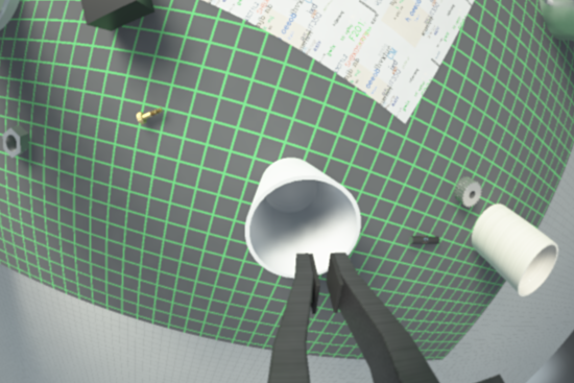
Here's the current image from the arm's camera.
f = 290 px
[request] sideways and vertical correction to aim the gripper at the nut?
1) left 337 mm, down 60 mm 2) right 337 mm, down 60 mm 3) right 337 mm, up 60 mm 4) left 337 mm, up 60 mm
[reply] 4)
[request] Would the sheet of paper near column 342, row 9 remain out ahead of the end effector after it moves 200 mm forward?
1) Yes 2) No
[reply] 2)
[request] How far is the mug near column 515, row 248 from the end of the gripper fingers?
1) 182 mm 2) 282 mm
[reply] 2)
